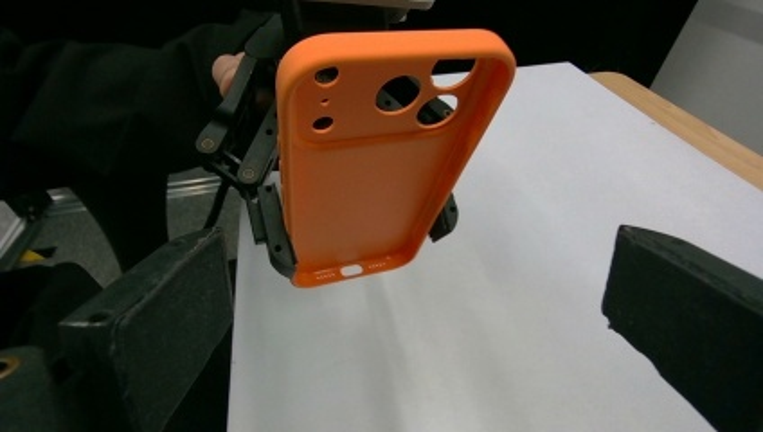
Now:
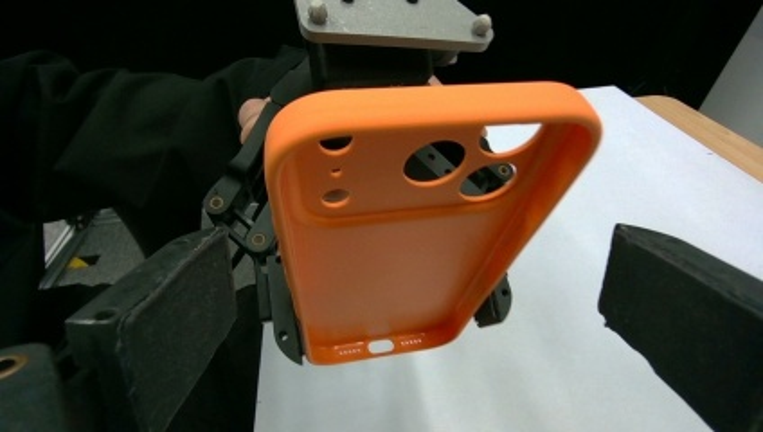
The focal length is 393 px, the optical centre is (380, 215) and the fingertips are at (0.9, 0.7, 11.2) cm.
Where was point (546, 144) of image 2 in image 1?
[479, 78]
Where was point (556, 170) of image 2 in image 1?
[487, 99]
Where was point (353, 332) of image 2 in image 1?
[329, 257]
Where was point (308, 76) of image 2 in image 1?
[280, 31]
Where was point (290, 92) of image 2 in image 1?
[264, 46]
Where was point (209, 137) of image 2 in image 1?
[172, 101]
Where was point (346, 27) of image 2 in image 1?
out of view
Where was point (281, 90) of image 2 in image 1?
[255, 45]
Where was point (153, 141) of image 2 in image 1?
[115, 108]
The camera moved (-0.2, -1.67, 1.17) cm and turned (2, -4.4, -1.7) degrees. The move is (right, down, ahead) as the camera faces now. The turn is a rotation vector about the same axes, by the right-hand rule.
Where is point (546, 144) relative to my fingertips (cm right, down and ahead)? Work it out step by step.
In image 1: (479, 78)
Lens distortion: small
With the camera's turn undone = (479, 78) rotated by (-2, 4.4, 1.7) degrees = (514, 94)
Shift in y = 94 - 144 = -50 px
Pixels from centre = 94 - 215 = -121 px
Depth = (focal length * move down - pixels from centre * move ahead) / shift = (393 * (-1.67) - (-121) * 1.17) / (-50) = (-656.31 - (-141.57)) / (-50) = -514.74 / (-50) = 10.3 cm
Right of the camera = (x - centre x) * depth / focal length = (546 - 380) * 10.3 / 393 = 4.4 cm
Down from the camera = (y - centre y) * depth / focal length = (144 - 215) * 10.3 / 393 = -1.9 cm
Offset = (right, down, depth) - fingertips = (4.4, -1.9, 10.3) - (0.9, 0.7, 11.2) = (3.5, -2.6, -0.9) cm
Would the fingertips close on that exact spot? no
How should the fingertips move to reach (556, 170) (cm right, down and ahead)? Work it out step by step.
In image 1: (487, 99)
Lens distortion: small
With the camera's turn undone = (487, 99) rotated by (-2, 4.4, 1.7) degrees = (522, 115)
Shift in y = 115 - 170 = -55 px
Pixels from centre = 115 - 215 = -100 px
Depth = (focal length * move down - pixels from centre * move ahead) / shift = (393 * (-1.67) - (-100) * 1.17) / (-55) = (-656.31 - (-117)) / (-55) = -539.31 / (-55) = 9.8 cm
Right of the camera = (x - centre x) * depth / focal length = (556 - 380) * 9.8 / 393 = 4.4 cm
Down from the camera = (y - centre y) * depth / focal length = (170 - 215) * 9.8 / 393 = -1.1 cm
Offset = (right, down, depth) - fingertips = (4.4, -1.1, 9.8) - (0.9, 0.7, 11.2) = (3.5, -1.8, -1.4) cm
Would the fingertips close on that exact spot? no
